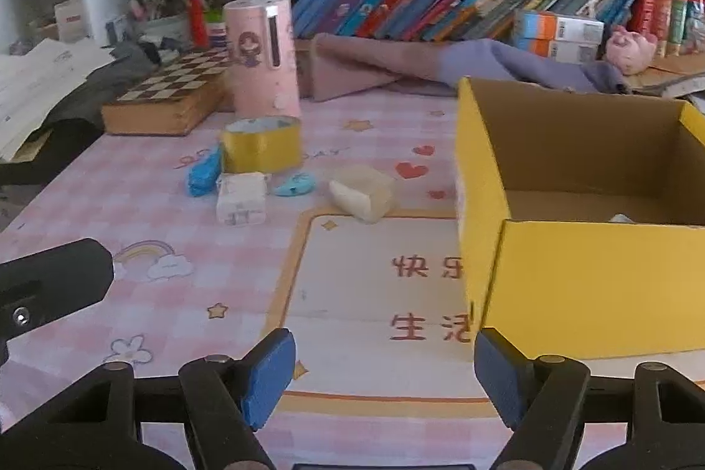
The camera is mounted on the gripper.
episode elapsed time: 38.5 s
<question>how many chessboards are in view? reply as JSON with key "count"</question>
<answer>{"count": 1}</answer>
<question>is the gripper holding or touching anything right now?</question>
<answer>No, there's nothing between the gripper's fingers.</answer>
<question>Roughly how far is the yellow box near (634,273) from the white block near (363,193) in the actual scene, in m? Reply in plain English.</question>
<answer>Around 0.245 meters, point to point.</answer>
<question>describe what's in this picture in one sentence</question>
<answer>A robot gripper faces a table with a pink checked cover, with an open box, a roll of tape and a few small items on it, and a row of books behind.</answer>
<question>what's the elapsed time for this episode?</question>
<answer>The elapsed time is 38.5 s.</answer>
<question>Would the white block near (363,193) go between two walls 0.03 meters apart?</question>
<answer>no</answer>
